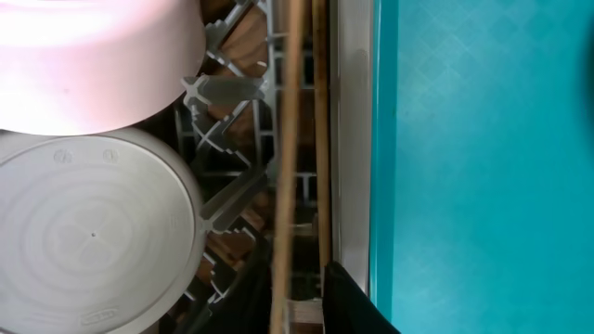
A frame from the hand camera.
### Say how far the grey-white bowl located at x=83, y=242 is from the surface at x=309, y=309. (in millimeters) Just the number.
159

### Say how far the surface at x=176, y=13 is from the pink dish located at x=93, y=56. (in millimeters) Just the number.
34

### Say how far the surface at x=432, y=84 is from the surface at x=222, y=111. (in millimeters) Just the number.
128

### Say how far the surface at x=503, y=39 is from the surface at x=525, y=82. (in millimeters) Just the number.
28

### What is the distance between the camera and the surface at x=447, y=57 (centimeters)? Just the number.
17.2

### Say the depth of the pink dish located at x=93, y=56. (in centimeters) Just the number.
10.2

